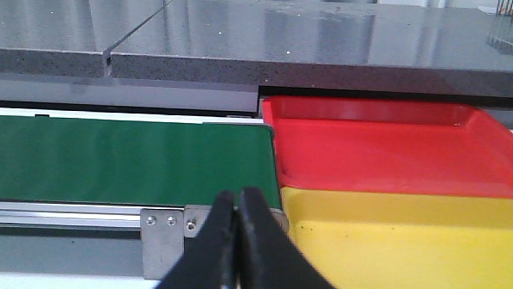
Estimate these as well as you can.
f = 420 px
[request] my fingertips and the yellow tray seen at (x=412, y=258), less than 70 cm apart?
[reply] yep
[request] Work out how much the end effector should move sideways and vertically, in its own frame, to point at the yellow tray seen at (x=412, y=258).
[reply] right: 15.3 cm / down: 18.8 cm
